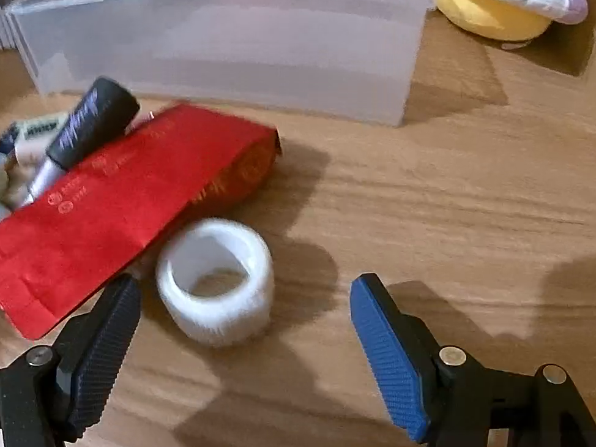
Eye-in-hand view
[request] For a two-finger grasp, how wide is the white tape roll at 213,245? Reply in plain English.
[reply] It's about 1.4 inches across.
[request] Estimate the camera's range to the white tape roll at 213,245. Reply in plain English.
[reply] That's 5.2 inches.
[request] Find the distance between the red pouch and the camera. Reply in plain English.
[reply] It's 5.6 inches away.
